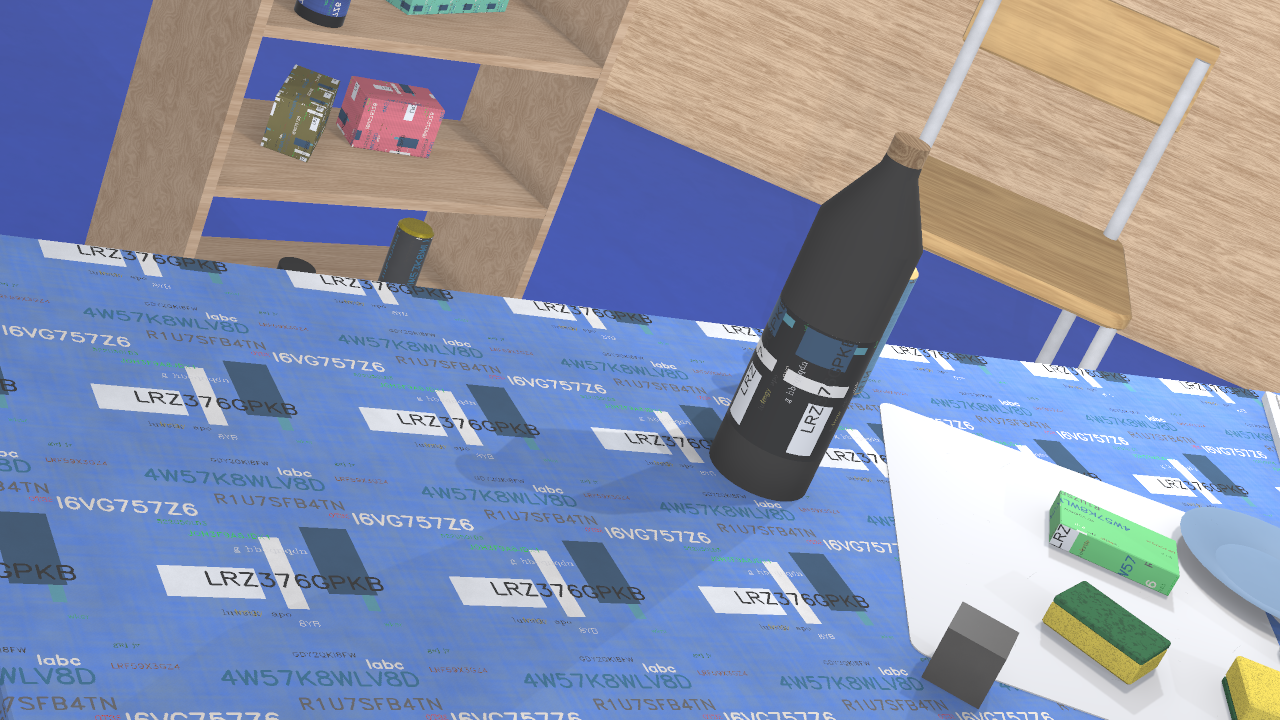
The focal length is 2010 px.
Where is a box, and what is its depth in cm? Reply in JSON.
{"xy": [1113, 543], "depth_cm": 174.8}
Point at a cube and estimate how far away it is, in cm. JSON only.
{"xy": [970, 655], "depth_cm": 146.3}
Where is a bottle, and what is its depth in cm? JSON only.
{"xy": [824, 328], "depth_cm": 156.8}
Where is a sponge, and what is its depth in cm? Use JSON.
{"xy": [1106, 632], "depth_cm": 159.2}
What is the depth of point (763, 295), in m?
4.072
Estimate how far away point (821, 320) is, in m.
1.566
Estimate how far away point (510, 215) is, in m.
2.795
